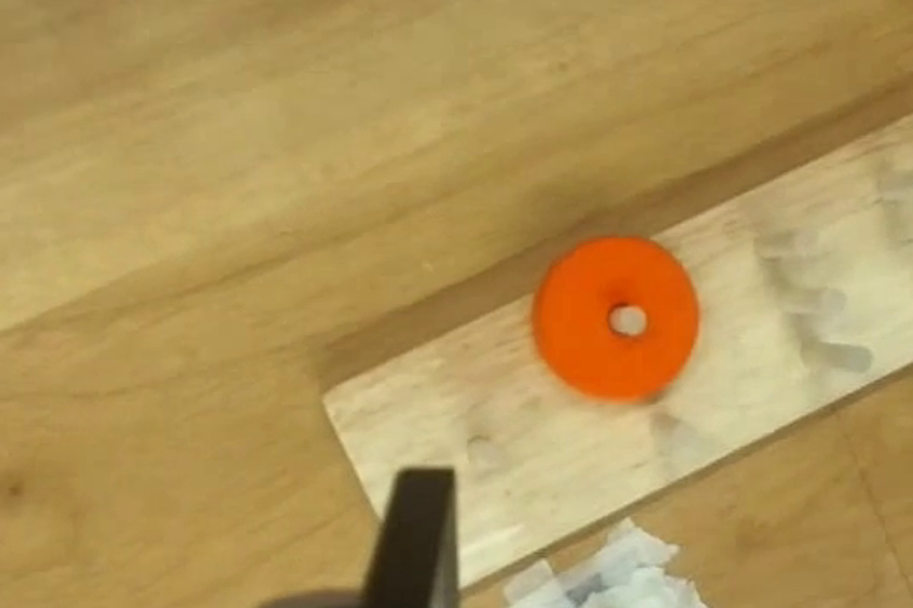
<question>Can the hand, opened 6 cm, get around the orange disc? Yes or no?</question>
<answer>Yes</answer>
<question>Looking at this photo, what's the depth of the orange disc?</question>
<answer>28.6 cm</answer>
<question>Report the point-to-point distance between the orange disc at pixel (580,344) and the wooden stand at pixel (552,485).</question>
<answer>3.3 cm</answer>
